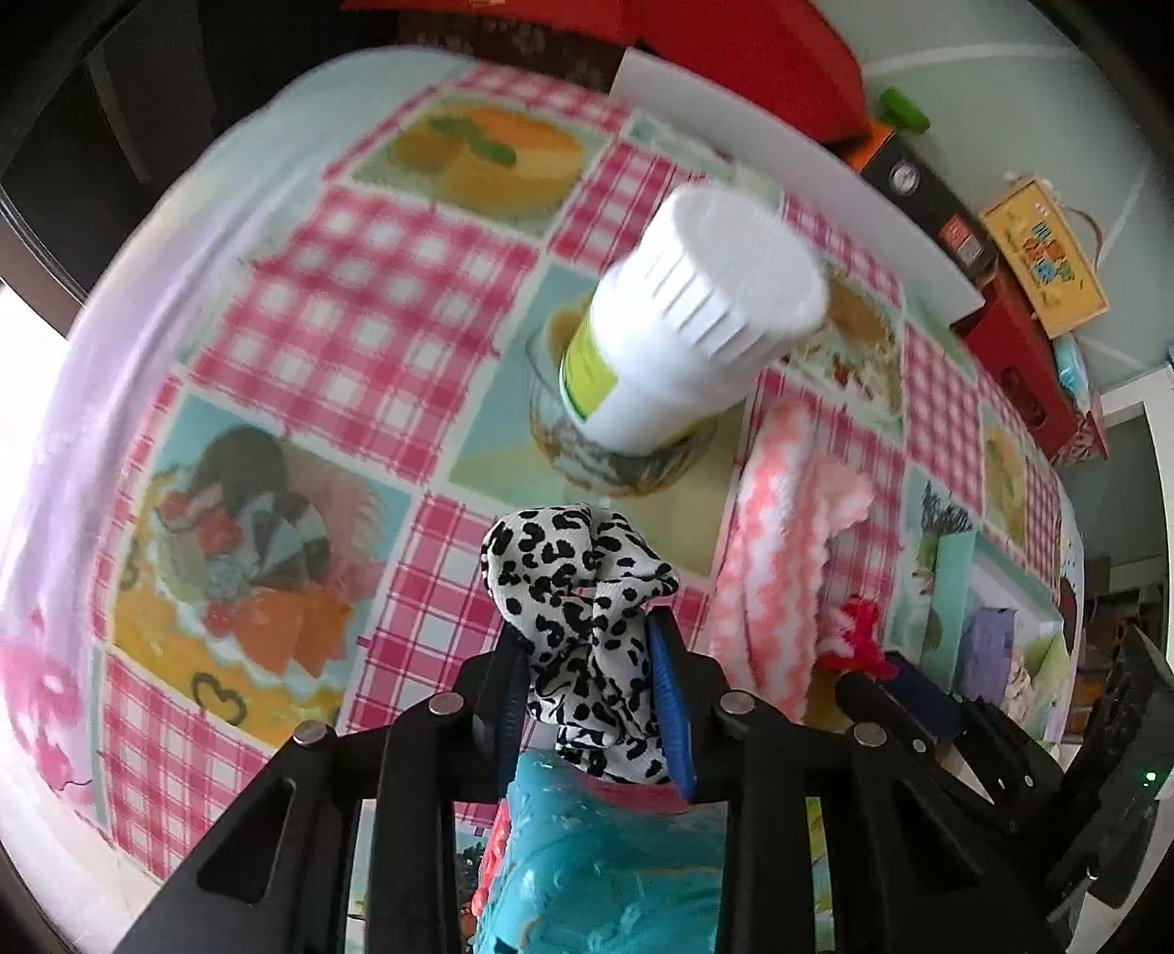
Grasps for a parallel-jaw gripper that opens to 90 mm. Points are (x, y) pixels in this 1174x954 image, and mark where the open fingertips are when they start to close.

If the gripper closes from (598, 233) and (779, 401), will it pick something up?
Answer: Yes

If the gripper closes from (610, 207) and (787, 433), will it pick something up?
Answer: Yes

